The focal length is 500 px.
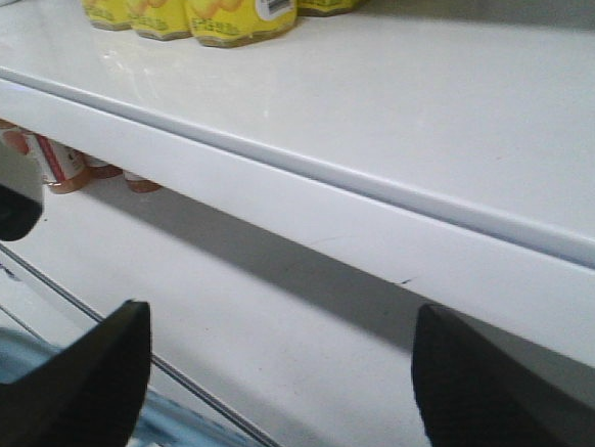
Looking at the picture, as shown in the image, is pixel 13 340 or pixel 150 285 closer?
pixel 13 340

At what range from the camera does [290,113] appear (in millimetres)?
252

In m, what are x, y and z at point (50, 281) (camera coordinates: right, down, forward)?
(-0.316, 0.075, 0.646)

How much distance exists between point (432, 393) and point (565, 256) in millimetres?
76

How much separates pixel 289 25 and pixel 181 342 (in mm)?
353

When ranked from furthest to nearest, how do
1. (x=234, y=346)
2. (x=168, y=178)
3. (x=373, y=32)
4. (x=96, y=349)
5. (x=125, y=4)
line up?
(x=234, y=346)
(x=125, y=4)
(x=373, y=32)
(x=168, y=178)
(x=96, y=349)

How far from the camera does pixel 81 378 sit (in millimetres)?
82

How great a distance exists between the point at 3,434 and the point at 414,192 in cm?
15.0

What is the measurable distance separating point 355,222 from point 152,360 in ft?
1.330

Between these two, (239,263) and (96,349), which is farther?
(239,263)

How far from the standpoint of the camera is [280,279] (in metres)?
0.597

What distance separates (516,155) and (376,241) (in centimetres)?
6.6

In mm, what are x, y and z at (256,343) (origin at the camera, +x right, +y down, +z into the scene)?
(-43, 125, 531)

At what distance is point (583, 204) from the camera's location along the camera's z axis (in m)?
0.172

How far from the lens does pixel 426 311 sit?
11.4cm

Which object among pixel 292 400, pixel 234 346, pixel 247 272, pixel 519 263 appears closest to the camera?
pixel 519 263

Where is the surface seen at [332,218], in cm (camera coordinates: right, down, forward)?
(1.4, -0.2, 19.9)

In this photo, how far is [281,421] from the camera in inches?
18.09

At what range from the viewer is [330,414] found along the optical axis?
18.05 inches

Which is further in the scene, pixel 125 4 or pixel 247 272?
pixel 247 272

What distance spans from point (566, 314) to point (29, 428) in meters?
0.146

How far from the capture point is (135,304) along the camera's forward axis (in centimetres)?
11.4

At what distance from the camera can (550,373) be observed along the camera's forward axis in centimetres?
39.7
